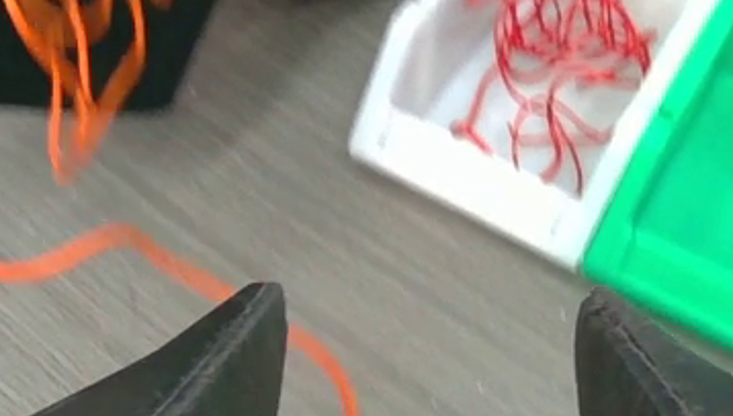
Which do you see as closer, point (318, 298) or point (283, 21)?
point (318, 298)

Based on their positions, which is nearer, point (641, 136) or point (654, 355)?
point (654, 355)

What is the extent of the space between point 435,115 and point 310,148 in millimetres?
67

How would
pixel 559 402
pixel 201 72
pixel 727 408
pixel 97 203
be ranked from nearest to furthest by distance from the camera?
pixel 727 408 < pixel 559 402 < pixel 97 203 < pixel 201 72

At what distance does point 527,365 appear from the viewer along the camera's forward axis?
391 millimetres

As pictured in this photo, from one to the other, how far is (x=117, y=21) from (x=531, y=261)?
0.692 feet

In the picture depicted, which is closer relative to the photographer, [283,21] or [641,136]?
[641,136]

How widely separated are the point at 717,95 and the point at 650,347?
399mm

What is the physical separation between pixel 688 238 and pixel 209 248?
0.758 ft

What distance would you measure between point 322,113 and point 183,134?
0.072 m

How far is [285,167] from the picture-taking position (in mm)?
451

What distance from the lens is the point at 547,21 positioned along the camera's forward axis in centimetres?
47.6

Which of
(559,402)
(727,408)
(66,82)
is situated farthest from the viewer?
(559,402)

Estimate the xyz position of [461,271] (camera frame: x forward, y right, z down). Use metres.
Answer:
(0.416, 0.046, 0.030)

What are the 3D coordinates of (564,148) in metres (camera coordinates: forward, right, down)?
(0.445, 0.101, -0.030)

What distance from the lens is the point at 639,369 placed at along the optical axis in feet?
0.332

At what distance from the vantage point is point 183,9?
0.358 m

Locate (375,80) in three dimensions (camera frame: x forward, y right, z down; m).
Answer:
(0.406, 0.005, -0.058)

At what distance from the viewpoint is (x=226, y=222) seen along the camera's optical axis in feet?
1.427

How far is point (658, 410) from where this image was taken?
0.091 meters

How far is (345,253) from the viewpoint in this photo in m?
0.424

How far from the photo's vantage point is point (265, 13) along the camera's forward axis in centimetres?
50.8

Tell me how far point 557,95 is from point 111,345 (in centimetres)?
25.0
